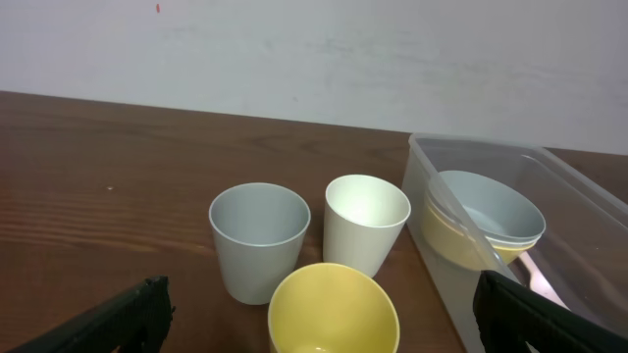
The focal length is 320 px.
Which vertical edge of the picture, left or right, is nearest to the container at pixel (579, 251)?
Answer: right
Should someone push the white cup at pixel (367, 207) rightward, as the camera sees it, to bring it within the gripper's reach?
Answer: no
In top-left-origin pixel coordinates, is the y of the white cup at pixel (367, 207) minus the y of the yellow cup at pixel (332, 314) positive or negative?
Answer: negative
